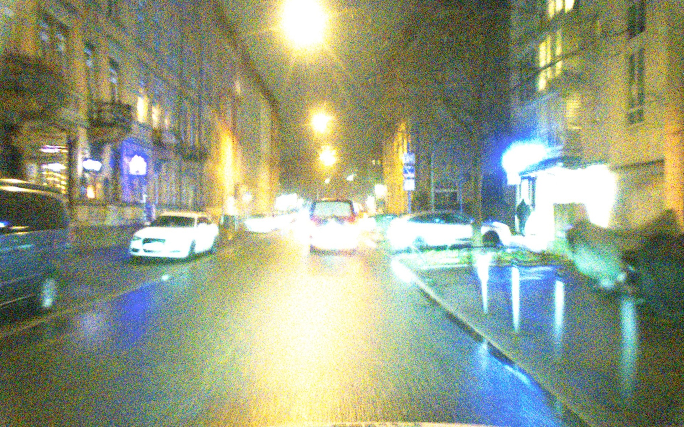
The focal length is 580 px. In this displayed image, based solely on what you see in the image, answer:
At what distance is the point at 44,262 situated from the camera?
856cm

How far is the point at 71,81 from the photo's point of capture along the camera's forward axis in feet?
66.4

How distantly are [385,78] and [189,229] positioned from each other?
7838 mm

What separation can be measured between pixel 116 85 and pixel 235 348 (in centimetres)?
2114

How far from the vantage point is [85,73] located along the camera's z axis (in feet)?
68.5

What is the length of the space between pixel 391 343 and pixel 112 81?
20413 mm

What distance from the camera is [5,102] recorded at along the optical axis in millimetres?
15581

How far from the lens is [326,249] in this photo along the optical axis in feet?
67.7

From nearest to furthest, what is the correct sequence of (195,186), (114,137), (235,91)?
(114,137) < (195,186) < (235,91)

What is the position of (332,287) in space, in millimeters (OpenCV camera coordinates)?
(-307, 1535, 11898)

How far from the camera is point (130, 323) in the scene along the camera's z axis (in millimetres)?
7992

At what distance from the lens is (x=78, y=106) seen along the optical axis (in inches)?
804

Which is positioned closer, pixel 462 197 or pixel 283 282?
pixel 283 282

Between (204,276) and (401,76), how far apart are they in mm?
6912

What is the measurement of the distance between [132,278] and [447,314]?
8.23m

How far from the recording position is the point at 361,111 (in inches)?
713

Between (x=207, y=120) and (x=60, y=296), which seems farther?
(x=207, y=120)

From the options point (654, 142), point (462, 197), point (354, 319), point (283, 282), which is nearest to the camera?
point (354, 319)

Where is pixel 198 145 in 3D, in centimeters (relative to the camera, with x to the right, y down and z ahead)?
(-1003, -413, 3865)

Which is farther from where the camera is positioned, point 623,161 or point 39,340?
point 623,161

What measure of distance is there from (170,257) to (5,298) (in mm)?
9645

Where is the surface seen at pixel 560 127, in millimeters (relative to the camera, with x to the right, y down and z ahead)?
(9367, -3457, 25318)

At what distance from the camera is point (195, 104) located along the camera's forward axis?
37.7 meters
